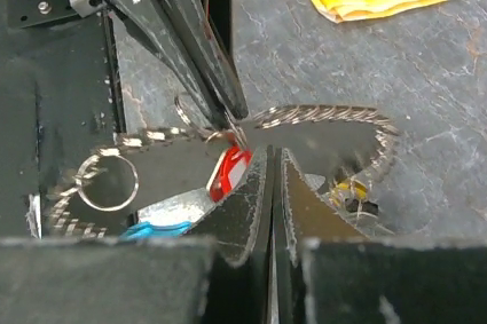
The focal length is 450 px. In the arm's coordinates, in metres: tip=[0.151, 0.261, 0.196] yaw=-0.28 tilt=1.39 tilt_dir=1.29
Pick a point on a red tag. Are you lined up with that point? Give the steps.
Red tag: at (233, 165)
Where the gripper would land if lowered straight down: (281, 259)
Error right in the image ~ -0.016 m
Error up in the image ~ 0.007 m
Image right, in the arm's axes = (cos(yaw), sin(yaw)) = (cos(-0.28), sin(-0.28)) = (0.961, -0.276)
Image up, in the arm's axes = (-sin(yaw), cos(yaw)) = (0.276, 0.961)
Move = error right * image right + error up * image up = -0.016 * (0.961, -0.276) + 0.007 * (0.276, 0.961) = (-0.013, 0.011) m
Goal = tip + move = (0.151, 0.261) + (-0.013, 0.011) = (0.138, 0.272) m
Distance to move = sqrt((-0.013)**2 + 0.011**2) = 0.017 m
Lined up (within 0.02 m)? 0.017 < 0.02, so yes
